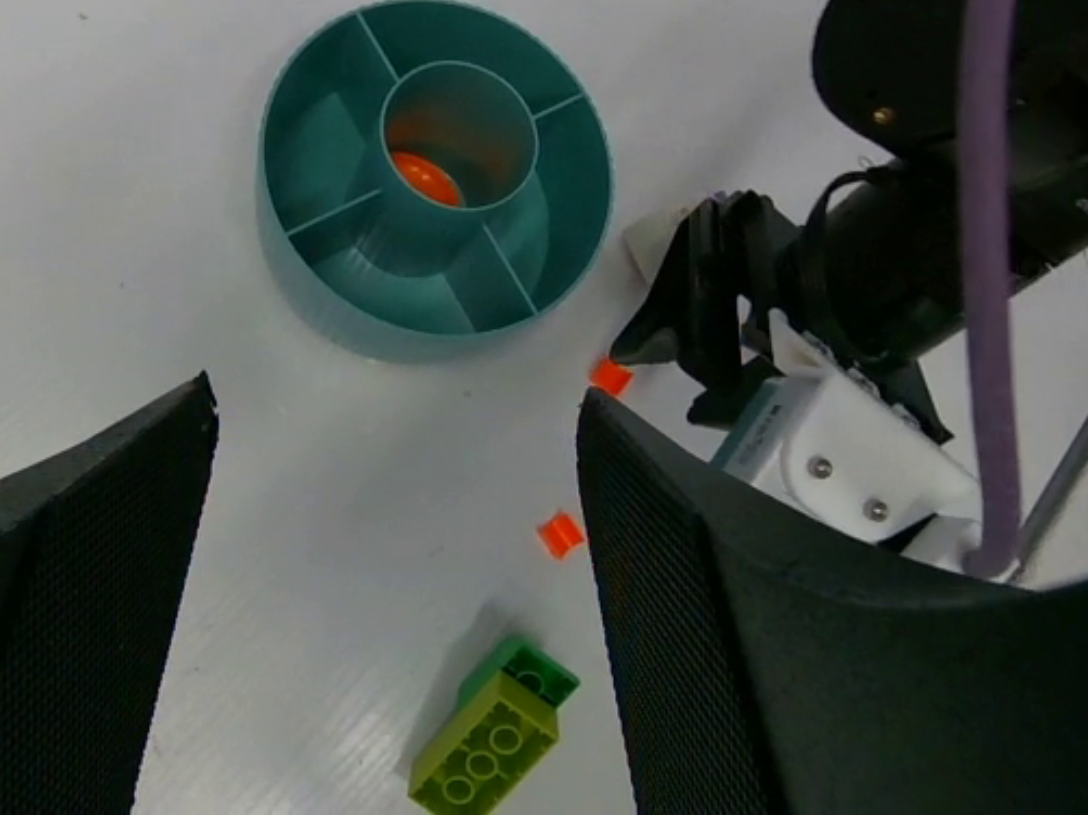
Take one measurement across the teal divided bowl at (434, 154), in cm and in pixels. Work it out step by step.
Real size ~ 15.4 cm
Edges: (435, 1), (435, 356)
Size in pixels = 356 - 1 = 355 px
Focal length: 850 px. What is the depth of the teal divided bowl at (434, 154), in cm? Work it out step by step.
Depth = focal length * real size / size in pixels = 850 * 15.4 / 355 = 36.9 cm
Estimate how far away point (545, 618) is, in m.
0.403
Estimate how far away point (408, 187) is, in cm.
31.2
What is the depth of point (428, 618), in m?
0.392
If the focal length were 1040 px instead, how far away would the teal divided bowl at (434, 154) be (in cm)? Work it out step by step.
Depth = focal length * real size / size in pixels = 1040 * 15.4 / 355 = 45.1 cm
